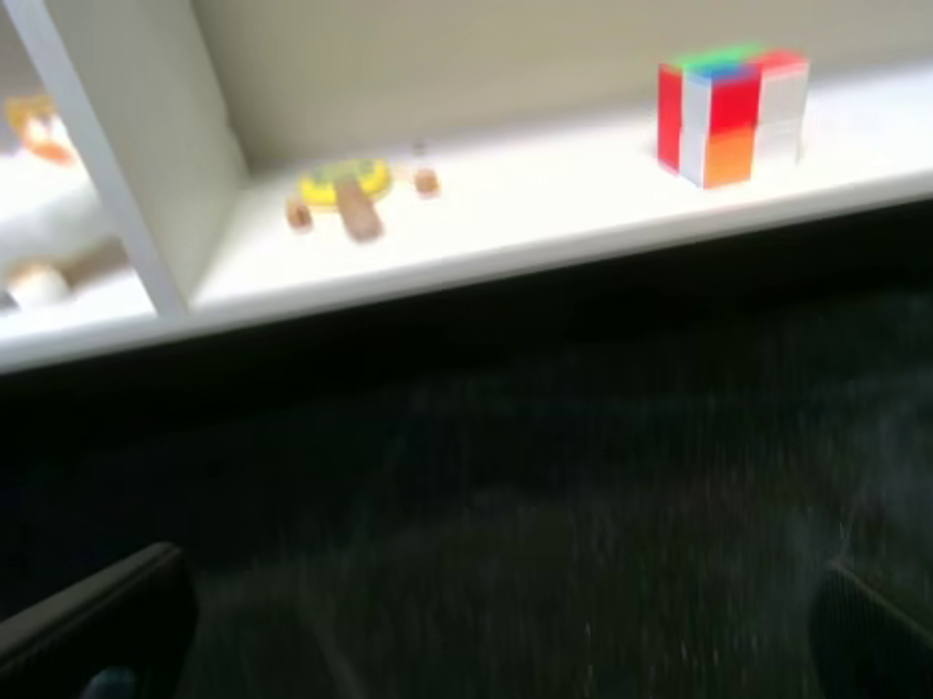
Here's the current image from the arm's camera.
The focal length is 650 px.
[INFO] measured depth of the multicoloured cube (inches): 11
